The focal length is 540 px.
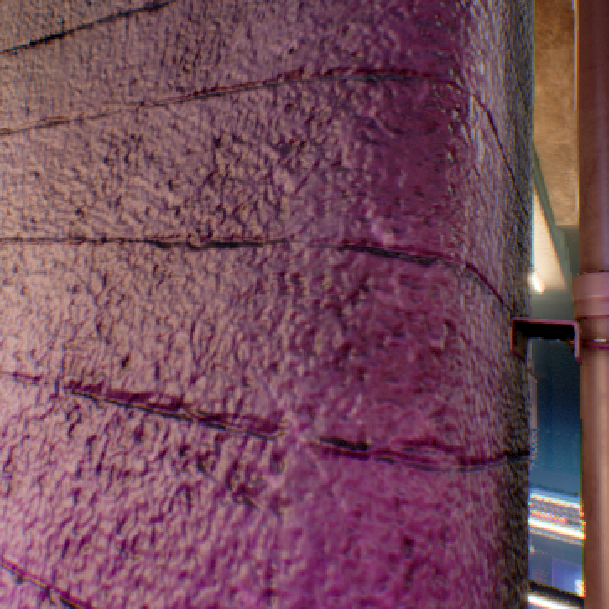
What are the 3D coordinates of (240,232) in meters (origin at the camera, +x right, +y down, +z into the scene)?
(-0.15, -0.17, 1.22)

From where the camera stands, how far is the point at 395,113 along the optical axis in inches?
45.7

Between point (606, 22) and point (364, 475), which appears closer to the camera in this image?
point (364, 475)

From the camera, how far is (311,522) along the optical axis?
41.8 inches

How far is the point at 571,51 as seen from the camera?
259 inches

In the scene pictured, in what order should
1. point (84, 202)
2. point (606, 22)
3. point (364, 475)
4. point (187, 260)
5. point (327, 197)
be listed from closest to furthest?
point (364, 475), point (327, 197), point (187, 260), point (84, 202), point (606, 22)

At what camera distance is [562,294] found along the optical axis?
17301 millimetres

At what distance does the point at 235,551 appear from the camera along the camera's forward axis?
1091 millimetres

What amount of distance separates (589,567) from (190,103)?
1.59 m

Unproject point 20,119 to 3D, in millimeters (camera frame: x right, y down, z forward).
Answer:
(-1013, -655, 1757)

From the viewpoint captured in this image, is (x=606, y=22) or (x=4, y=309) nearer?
(x=4, y=309)

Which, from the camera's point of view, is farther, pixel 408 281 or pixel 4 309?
pixel 4 309

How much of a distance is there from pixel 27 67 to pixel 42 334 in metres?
1.08

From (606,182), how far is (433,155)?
79 centimetres

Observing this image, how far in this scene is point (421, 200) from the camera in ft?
3.73

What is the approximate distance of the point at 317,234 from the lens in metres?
1.15

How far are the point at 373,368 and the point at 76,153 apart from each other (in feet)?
3.70

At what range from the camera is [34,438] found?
4.55 ft

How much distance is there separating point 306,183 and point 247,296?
11.1 inches

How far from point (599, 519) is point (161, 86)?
164 cm

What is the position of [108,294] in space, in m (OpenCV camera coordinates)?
(-0.51, -0.03, 1.37)

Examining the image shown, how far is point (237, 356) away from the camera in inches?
45.7

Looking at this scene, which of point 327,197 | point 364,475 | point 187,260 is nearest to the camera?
point 364,475
